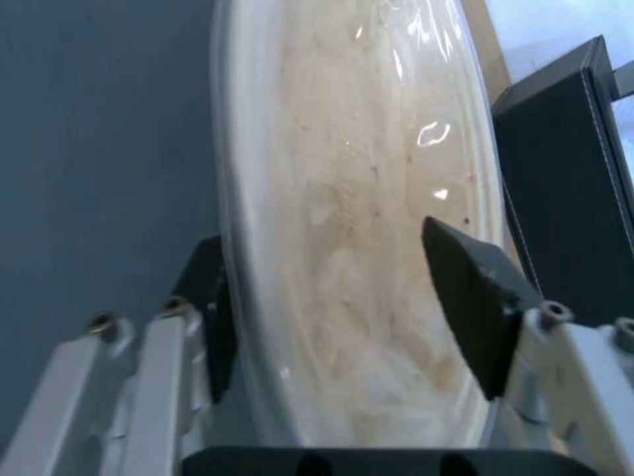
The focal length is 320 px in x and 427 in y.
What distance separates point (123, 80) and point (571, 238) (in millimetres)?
371

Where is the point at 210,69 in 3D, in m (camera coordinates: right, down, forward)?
(-0.050, -0.060, 0.151)

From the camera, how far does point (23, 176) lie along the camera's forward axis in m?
0.10

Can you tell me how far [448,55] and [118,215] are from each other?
16.6cm

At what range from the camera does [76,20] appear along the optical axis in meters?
0.12

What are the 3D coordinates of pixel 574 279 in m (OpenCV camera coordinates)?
(0.257, 0.030, 0.315)

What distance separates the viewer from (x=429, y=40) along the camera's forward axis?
0.556 feet

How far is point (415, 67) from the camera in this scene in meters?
0.17

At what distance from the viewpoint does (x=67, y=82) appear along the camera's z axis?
0.379 ft

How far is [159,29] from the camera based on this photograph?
0.14m

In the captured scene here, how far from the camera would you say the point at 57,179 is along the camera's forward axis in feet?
0.36

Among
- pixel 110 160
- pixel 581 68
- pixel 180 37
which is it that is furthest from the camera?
pixel 581 68

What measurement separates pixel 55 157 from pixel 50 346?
4.8cm

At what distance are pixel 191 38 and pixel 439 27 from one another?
12.6 centimetres

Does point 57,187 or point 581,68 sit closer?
point 57,187

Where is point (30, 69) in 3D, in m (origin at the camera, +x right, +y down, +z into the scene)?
(-0.098, -0.044, 0.110)

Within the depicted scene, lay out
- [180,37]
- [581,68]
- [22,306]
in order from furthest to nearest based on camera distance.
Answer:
[581,68], [180,37], [22,306]

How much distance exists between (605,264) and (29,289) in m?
0.41

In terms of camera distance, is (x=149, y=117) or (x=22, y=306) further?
(x=149, y=117)

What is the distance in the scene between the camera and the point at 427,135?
17.1cm

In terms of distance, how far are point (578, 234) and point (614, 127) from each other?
7.4cm

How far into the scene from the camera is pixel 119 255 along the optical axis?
0.383 ft

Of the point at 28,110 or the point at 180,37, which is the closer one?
the point at 28,110
